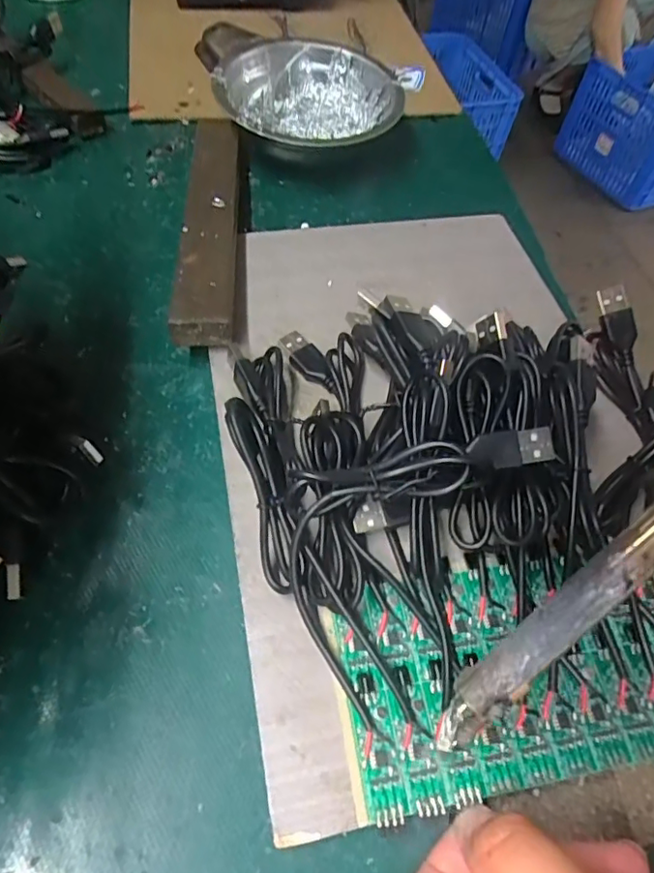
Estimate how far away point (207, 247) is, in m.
0.304
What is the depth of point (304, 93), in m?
0.340
